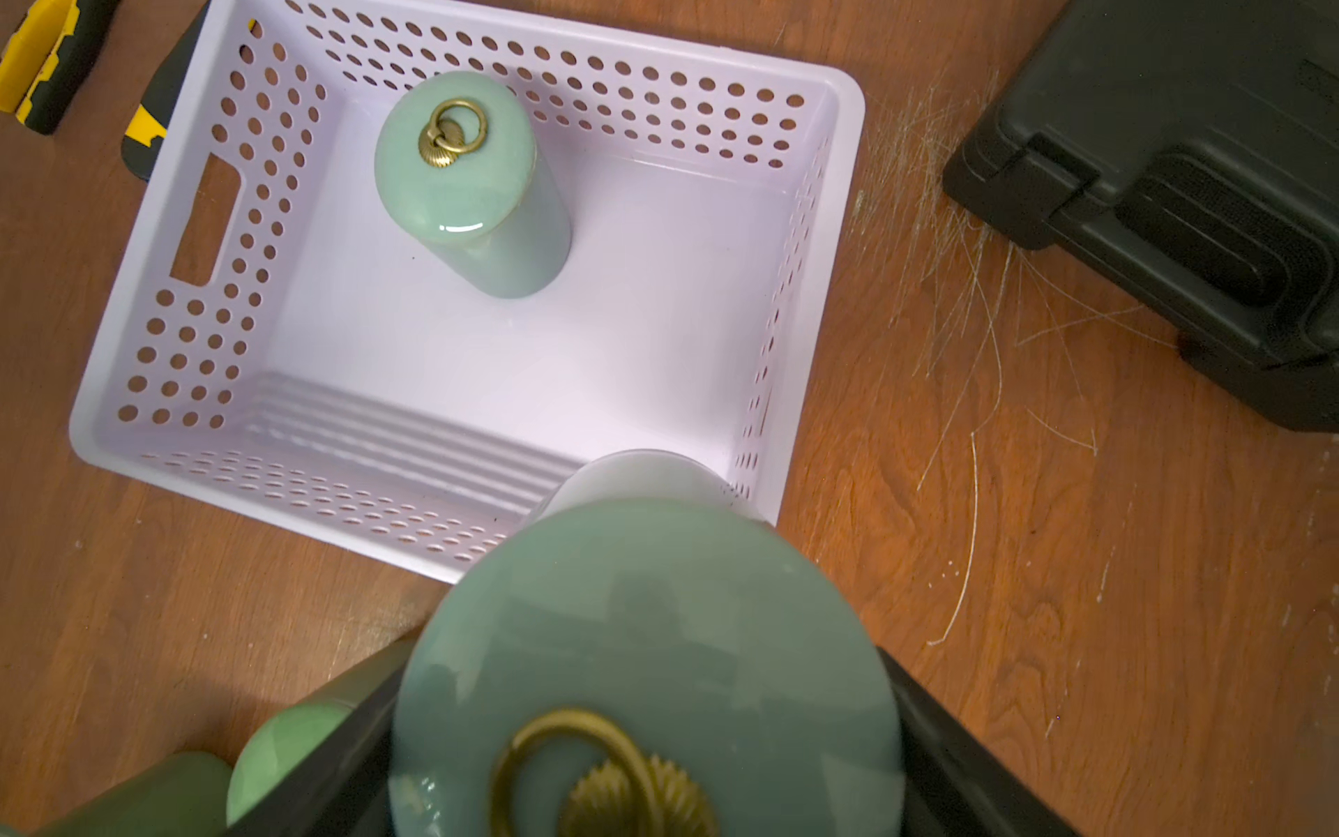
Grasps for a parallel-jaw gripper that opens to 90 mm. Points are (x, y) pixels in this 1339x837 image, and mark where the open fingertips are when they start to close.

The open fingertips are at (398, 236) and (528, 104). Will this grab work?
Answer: Yes

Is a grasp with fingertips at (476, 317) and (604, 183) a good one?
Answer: No

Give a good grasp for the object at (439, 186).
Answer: [[400, 239], [539, 116]]

